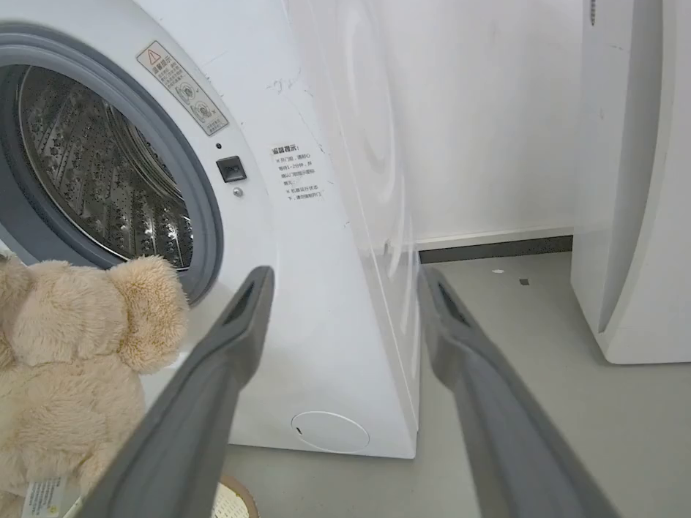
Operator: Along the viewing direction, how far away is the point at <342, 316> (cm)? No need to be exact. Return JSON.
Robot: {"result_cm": 37}
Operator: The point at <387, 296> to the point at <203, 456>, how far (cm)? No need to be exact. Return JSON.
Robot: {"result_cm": 38}
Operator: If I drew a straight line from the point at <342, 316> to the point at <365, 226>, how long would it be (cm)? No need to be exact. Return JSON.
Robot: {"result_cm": 10}
